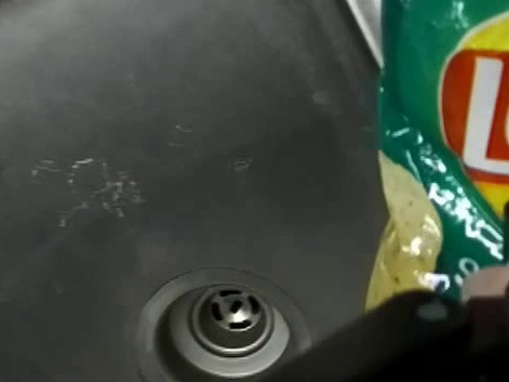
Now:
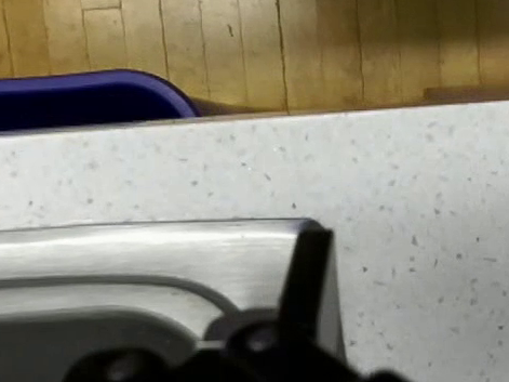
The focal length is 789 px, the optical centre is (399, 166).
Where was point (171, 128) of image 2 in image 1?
out of view
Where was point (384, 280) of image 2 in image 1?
out of view
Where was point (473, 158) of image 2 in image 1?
out of view
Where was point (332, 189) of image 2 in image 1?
out of view
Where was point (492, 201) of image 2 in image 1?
out of view
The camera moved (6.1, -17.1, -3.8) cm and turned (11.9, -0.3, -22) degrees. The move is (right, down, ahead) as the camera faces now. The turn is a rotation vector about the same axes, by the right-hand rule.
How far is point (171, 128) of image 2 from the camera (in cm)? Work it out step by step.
Match in image 1: out of view, so can't triangulate
Estimated depth ≈ 32.7 cm
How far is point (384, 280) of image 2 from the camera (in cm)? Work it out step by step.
Match in image 1: out of view, so can't triangulate
Estimated depth ≈ 33.3 cm
